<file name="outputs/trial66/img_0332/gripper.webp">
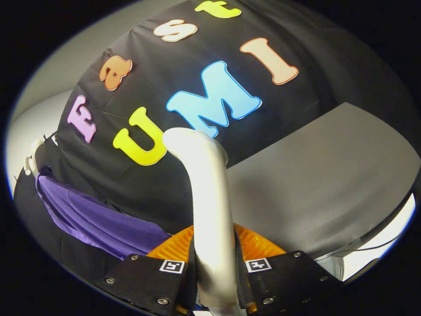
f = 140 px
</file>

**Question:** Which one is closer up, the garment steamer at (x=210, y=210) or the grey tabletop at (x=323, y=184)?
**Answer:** garment steamer

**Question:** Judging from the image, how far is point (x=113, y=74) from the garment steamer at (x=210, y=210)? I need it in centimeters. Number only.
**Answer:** 87.7

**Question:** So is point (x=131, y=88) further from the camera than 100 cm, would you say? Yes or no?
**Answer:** No

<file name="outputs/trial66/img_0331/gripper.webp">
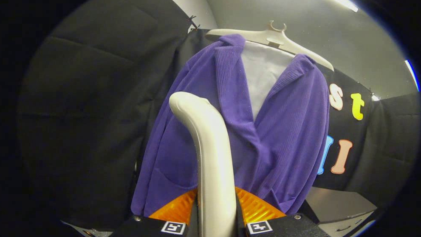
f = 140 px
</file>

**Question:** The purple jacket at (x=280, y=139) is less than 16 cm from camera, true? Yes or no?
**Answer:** No

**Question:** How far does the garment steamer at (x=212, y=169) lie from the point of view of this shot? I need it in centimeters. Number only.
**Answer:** 11.0

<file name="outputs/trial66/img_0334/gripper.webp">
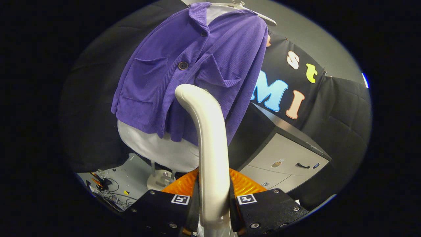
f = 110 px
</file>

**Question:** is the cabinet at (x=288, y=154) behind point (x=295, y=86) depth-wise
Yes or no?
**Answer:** No

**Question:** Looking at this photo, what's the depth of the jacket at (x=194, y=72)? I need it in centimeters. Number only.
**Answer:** 19.3

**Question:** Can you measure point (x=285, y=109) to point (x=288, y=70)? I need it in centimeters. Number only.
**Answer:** 42.2

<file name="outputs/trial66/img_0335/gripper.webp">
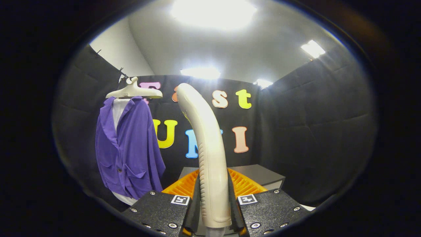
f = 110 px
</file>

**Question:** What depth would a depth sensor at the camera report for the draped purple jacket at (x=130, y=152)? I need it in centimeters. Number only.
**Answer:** 32.7

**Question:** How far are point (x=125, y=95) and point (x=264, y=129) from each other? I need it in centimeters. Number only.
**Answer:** 121.2

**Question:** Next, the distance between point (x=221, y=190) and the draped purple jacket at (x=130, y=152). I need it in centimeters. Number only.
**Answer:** 42.7

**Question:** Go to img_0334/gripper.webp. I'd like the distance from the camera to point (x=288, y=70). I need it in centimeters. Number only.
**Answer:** 69.1

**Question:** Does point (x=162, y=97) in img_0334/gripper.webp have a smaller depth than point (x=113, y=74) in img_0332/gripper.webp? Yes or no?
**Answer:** Yes

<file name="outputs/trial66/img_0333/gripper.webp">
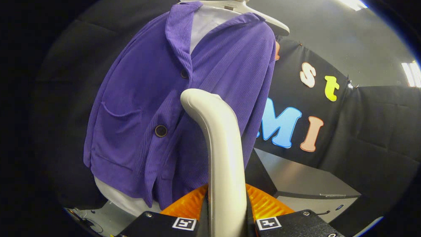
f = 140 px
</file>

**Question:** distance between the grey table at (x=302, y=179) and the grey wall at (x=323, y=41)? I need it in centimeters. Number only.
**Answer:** 160.8

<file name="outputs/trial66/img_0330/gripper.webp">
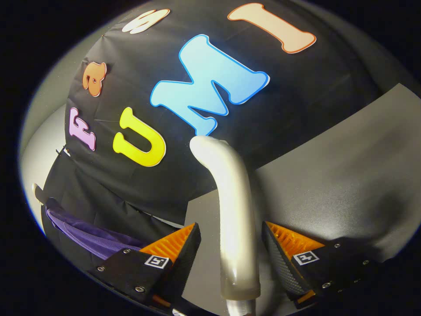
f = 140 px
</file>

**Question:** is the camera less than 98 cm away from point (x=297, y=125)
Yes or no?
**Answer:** Yes

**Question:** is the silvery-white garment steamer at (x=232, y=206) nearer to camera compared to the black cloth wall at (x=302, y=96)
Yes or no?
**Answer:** Yes

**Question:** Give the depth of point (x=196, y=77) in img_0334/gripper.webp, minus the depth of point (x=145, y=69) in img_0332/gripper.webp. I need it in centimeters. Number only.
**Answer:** -31.0

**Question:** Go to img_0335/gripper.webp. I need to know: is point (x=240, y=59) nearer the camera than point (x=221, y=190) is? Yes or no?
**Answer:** No

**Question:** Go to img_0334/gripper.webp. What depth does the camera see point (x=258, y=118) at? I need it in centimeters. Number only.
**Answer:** 31.8

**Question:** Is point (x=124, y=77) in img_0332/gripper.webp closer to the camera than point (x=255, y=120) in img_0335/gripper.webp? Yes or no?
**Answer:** Yes

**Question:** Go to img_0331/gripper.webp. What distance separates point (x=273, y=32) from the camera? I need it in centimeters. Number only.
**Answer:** 30.4

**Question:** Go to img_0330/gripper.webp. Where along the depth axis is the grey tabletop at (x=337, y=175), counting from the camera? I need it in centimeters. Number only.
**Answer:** 11.1

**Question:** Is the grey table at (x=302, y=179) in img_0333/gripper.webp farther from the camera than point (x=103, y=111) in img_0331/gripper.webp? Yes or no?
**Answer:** No

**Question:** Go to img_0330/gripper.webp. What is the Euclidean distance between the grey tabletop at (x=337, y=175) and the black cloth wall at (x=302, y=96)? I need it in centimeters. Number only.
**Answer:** 40.9

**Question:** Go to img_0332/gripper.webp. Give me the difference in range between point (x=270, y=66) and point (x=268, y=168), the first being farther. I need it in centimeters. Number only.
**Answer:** 16.9

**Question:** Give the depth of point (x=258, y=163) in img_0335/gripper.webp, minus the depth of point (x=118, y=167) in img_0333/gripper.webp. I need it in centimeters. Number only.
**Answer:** 75.6

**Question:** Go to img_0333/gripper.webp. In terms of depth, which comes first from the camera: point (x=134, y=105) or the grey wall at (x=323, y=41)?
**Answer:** point (x=134, y=105)

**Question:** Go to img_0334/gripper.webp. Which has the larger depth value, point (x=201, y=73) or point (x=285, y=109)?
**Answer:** point (x=285, y=109)

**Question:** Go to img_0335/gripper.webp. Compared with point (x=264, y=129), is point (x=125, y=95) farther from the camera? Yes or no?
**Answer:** No

